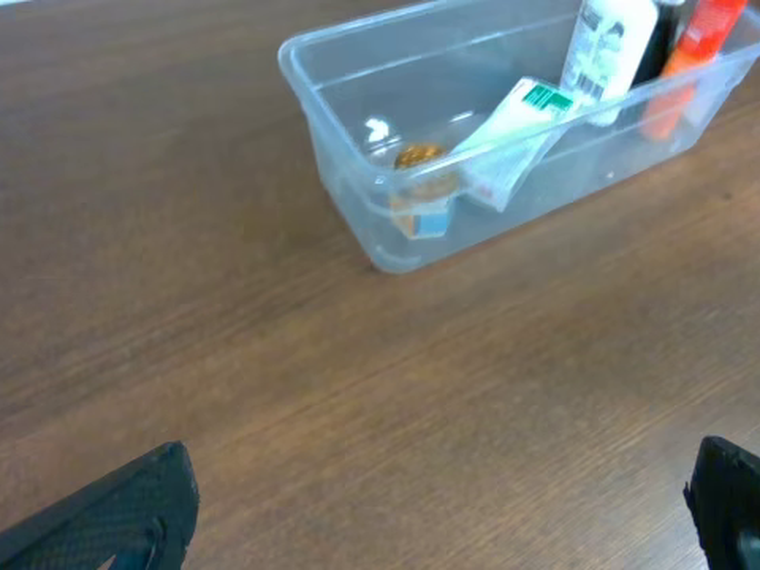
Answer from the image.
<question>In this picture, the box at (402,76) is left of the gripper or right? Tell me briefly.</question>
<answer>Easy: left.</answer>
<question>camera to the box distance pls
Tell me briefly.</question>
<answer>I'd say 0.358 meters.</answer>
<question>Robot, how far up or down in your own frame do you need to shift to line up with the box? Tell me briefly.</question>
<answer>0.046 meters up relative to the gripper axis.</answer>
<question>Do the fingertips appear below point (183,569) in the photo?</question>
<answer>No.</answer>
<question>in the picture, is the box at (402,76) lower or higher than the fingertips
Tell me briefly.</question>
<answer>In the picture, the box at (402,76) appears higher than the fingertips.</answer>
